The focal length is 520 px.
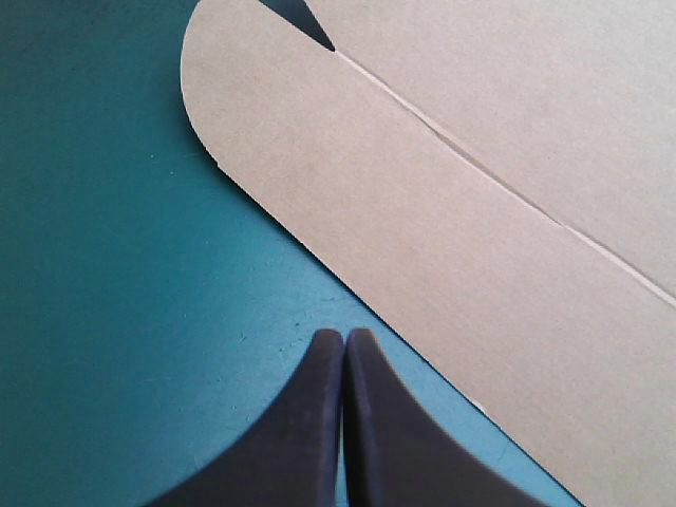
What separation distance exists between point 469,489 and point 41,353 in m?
0.264

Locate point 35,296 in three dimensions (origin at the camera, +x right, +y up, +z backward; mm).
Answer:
(-160, -36, -280)

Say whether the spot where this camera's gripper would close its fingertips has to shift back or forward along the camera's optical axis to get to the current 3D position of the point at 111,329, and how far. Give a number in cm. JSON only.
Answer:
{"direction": "forward", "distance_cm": 15.2}

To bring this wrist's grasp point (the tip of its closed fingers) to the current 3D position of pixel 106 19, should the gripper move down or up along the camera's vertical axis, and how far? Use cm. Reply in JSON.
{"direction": "up", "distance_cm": 17.9}

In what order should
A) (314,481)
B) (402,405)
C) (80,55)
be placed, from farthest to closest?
(80,55), (402,405), (314,481)

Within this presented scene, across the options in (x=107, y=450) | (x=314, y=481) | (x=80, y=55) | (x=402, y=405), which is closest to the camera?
(x=314, y=481)

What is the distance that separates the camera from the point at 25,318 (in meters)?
0.274

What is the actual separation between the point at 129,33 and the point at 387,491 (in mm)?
376

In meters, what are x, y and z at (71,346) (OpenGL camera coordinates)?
(-0.136, -0.060, -0.269)

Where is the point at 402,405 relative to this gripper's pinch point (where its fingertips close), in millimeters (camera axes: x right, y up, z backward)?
(10, 3, 36)

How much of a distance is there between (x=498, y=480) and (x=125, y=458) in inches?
9.06

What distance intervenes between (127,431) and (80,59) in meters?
0.243

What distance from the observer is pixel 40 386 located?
259 millimetres

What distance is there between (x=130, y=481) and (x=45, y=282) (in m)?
0.114

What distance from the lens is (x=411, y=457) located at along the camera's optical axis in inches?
2.78

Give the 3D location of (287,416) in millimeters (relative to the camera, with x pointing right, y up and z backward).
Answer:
(-8, -29, -82)

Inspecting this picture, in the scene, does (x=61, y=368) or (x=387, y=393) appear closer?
(x=387, y=393)

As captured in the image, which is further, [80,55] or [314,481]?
[80,55]

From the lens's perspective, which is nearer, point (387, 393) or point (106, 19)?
point (387, 393)

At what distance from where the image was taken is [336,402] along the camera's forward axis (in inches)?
3.55

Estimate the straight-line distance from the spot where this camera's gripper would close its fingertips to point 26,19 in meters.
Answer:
0.370

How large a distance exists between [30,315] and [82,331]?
0.029 meters

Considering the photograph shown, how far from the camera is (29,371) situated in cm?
26.2

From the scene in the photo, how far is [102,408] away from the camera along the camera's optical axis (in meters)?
0.257

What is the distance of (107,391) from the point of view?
0.855 ft

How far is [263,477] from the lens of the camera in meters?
0.065

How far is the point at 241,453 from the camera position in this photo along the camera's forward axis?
2.81 inches
